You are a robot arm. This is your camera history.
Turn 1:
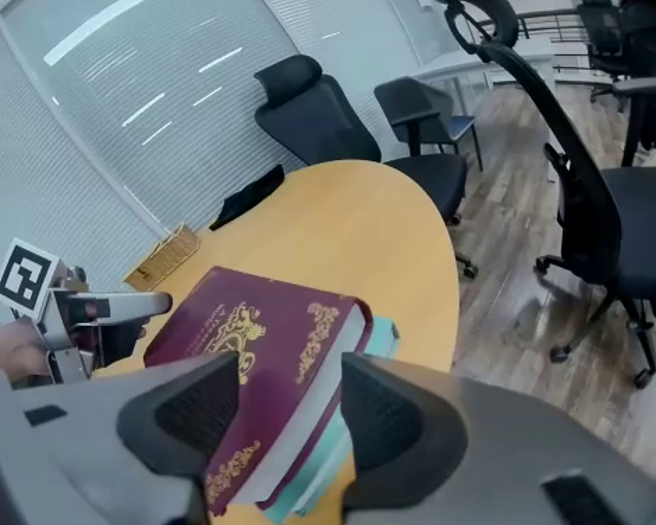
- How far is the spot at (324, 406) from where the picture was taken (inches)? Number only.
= 4.9
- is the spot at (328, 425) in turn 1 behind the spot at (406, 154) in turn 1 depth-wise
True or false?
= false
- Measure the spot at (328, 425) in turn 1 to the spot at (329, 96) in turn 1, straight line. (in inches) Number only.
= 44.5
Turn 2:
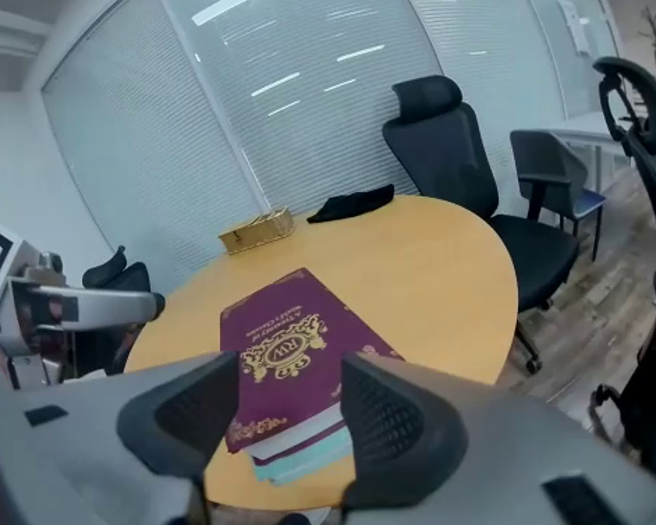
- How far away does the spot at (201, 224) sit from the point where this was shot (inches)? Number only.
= 37.6
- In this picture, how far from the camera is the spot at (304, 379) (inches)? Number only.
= 6.6
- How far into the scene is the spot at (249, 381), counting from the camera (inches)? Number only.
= 7.0
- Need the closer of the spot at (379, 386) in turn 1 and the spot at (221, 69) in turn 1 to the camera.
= spot at (379, 386) in turn 1
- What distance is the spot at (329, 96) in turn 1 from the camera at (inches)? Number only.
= 32.6
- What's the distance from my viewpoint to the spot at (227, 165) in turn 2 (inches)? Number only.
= 33.3
